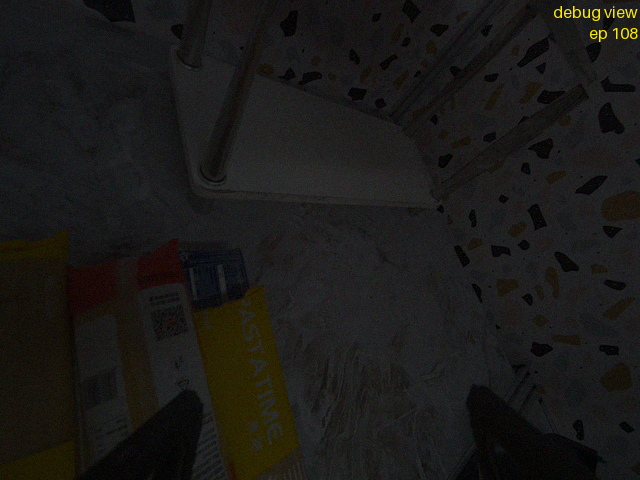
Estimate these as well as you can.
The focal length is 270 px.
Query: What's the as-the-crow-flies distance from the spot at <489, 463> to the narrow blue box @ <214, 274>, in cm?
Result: 27.2 centimetres.
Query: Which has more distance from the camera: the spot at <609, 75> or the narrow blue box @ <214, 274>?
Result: The spot at <609, 75>.
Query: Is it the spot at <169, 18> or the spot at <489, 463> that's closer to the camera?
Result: The spot at <489, 463>.
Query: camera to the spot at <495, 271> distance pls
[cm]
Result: 65.6 centimetres.
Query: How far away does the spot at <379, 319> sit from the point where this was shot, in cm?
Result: 43.2 centimetres.
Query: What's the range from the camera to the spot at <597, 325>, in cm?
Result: 51.5 centimetres.
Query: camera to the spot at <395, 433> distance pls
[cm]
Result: 36.0 centimetres.
